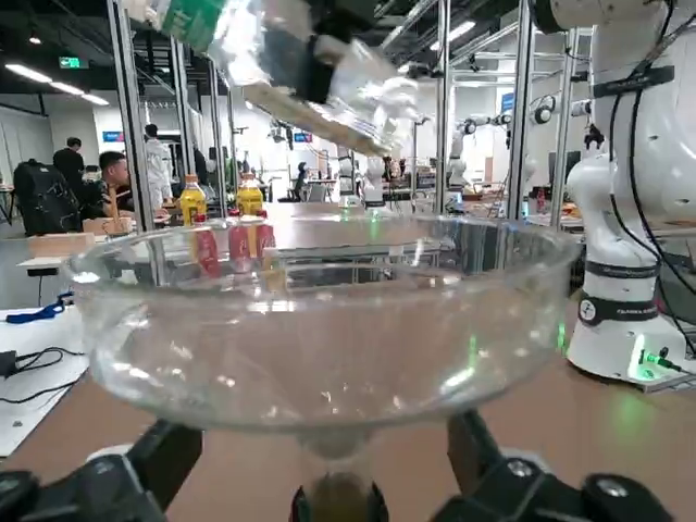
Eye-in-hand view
Tell me whether the funnel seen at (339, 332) is above or below the gripper axis in the wrist view, and how far.
A. up 46 millimetres
B. down 46 millimetres
A
please estimate depth for the funnel
A. 142 millimetres
B. 85 millimetres
B
Which way, and how far, should the hand shift sideways to be centered on the funnel?
right 7 millimetres
